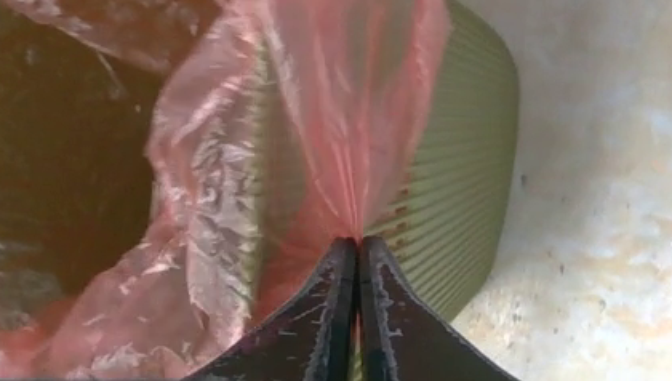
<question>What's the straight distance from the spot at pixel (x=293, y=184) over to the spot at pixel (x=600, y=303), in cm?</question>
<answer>31.0 cm.</answer>
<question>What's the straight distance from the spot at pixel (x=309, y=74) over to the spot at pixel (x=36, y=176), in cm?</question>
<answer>25.5 cm.</answer>
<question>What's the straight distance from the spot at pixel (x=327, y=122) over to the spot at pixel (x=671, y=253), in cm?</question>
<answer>30.8 cm.</answer>
